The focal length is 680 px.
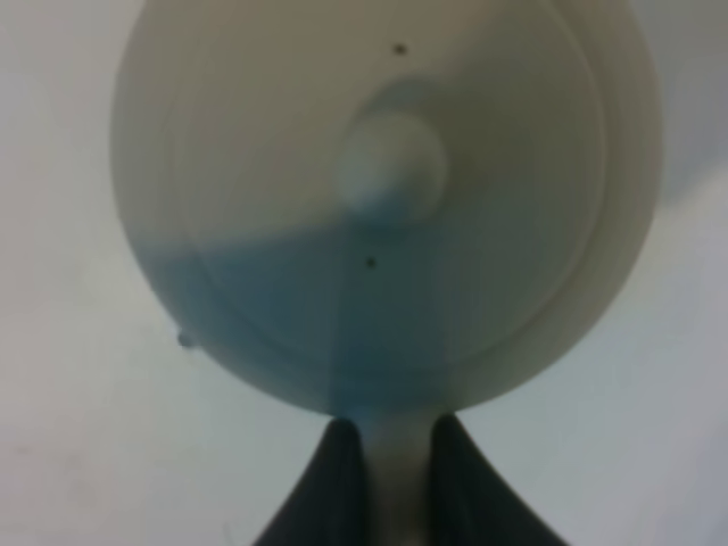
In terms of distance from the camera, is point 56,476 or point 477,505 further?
point 56,476

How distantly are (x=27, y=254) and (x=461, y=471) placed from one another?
13.1 cm

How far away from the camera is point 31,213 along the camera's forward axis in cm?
17.2

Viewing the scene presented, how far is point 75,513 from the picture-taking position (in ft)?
0.672

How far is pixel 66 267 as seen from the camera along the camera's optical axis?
0.580ft

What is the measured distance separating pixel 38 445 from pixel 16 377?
2.2cm

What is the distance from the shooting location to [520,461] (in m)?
0.207

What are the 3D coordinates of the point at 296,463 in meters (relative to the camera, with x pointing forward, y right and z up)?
(0.199, -0.019, -0.054)

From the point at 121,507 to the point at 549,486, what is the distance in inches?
5.09

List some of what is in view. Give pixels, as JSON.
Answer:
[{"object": "teapot", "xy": [387, 286]}]

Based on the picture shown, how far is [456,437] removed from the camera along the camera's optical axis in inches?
4.15

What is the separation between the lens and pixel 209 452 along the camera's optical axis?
198 millimetres

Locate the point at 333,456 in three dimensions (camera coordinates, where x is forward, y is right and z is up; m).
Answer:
(0.101, -0.004, -0.026)

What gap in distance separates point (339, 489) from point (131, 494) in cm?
13.5

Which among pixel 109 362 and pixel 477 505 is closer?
pixel 477 505

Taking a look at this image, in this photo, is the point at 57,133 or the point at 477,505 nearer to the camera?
the point at 477,505

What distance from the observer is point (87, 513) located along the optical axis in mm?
205

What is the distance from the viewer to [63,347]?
184mm
